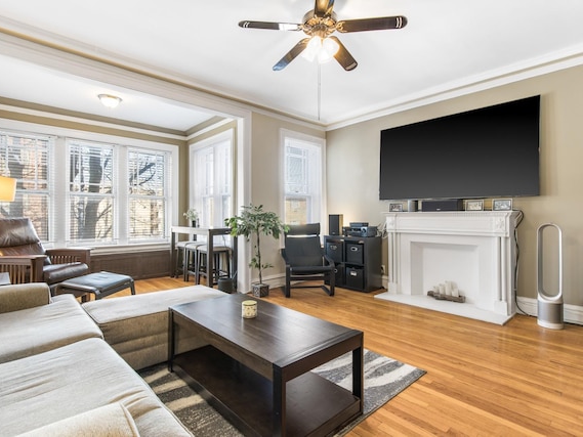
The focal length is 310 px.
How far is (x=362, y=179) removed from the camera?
4920 mm

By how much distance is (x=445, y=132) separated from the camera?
3.93m

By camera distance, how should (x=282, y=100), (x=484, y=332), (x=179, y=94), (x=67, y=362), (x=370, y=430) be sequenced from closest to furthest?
1. (x=67, y=362)
2. (x=370, y=430)
3. (x=484, y=332)
4. (x=179, y=94)
5. (x=282, y=100)

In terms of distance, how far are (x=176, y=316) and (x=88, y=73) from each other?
8.35 feet

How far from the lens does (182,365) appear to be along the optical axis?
6.68 ft

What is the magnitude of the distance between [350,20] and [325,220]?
11.6ft

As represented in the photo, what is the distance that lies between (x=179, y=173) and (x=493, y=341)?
5323 millimetres

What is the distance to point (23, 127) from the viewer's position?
436cm

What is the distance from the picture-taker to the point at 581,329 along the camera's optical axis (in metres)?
2.99

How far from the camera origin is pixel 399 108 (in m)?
4.45

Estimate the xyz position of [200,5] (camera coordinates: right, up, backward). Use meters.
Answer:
(-0.71, 1.65, -2.42)

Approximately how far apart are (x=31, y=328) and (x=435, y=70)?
13.8ft

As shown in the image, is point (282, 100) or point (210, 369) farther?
point (282, 100)

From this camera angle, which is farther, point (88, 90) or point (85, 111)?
point (85, 111)

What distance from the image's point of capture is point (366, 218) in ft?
16.0

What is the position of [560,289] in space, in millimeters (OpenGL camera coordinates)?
(2501, -657, -2944)

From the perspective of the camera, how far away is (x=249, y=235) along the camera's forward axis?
438 cm

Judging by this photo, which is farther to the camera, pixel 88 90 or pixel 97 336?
pixel 88 90

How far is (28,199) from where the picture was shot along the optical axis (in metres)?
4.48

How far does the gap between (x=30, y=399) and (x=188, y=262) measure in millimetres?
4349

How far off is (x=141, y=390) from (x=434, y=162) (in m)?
3.96

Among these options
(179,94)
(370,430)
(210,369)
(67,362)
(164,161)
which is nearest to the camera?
(67,362)

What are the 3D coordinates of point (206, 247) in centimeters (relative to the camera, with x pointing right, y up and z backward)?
(-125, -42, -458)
